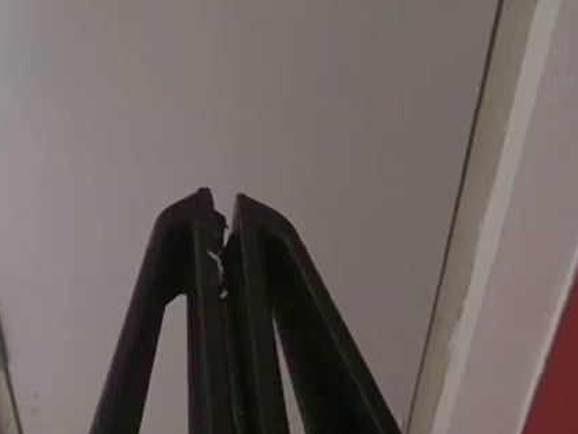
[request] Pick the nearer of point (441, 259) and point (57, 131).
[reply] point (57, 131)
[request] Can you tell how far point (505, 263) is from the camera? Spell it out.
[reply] ninety-five centimetres
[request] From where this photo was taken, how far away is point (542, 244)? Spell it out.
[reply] ninety-four centimetres
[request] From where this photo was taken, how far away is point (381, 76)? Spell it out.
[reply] eighty-four centimetres
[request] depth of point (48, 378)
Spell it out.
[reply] one hundred three centimetres
